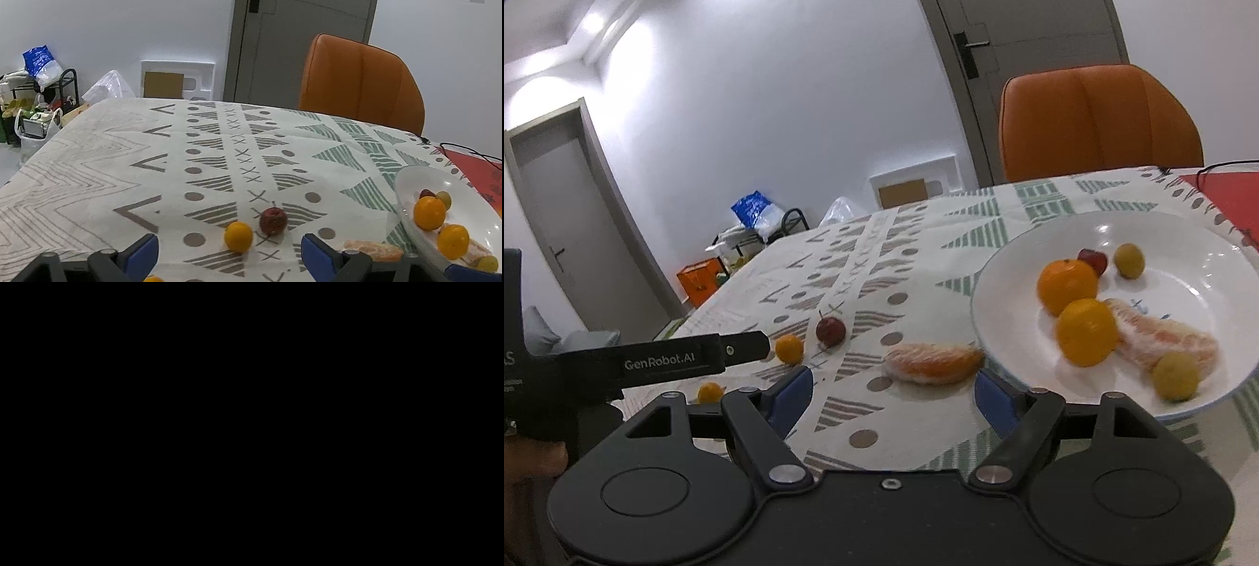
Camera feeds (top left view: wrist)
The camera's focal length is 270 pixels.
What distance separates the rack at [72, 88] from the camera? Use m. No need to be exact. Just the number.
1.57
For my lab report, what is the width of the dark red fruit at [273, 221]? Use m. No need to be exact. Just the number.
0.03
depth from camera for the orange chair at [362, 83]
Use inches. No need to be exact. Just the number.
30
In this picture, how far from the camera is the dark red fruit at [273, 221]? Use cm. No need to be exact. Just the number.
24
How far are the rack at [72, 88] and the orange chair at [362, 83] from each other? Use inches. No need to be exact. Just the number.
68
